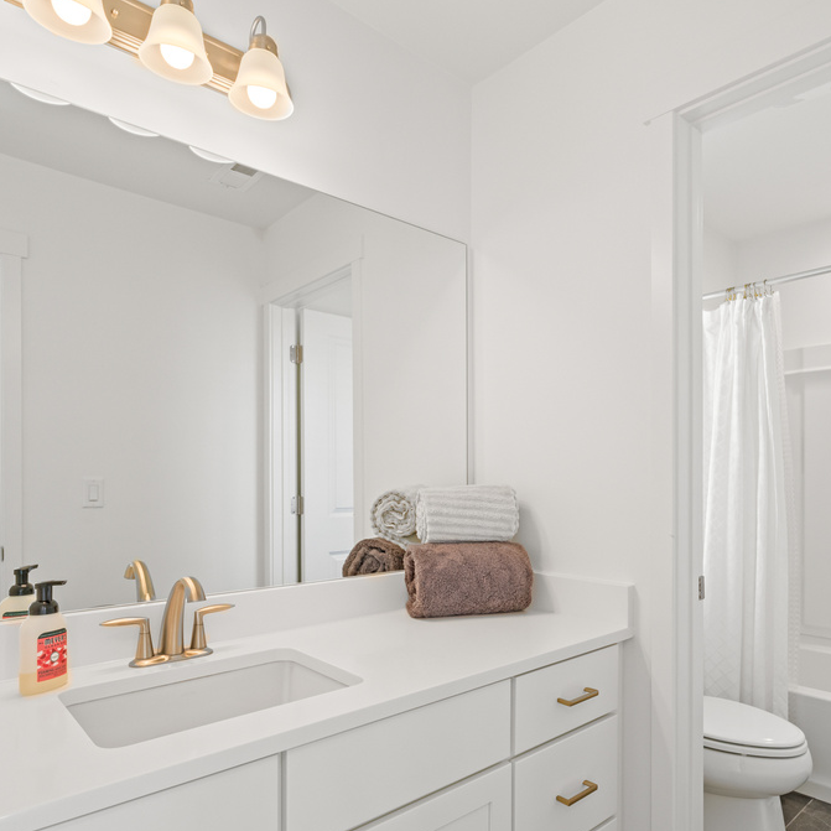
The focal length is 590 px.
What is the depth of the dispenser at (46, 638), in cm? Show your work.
Endpoints: (43, 581), (43, 692)
True span ≈ 19.0 cm
Span in the image = 692 − 581 = 111 px
Depth = focal length × true span / span in the image = 590 × 19.0 / 111 = 101.0 cm
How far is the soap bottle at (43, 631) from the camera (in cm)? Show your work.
Endpoints: (43, 581), (43, 693)
True span ≈ 19.0 cm
Span in the image = 693 − 581 = 112 px
Depth = focal length × true span / span in the image = 590 × 19.0 / 112 = 100.1 cm
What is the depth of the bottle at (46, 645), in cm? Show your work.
Endpoints: (43, 581), (43, 692)
True span ≈ 19.0 cm
Span in the image = 692 − 581 = 111 px
Depth = focal length × true span / span in the image = 590 × 19.0 / 111 = 101.0 cm
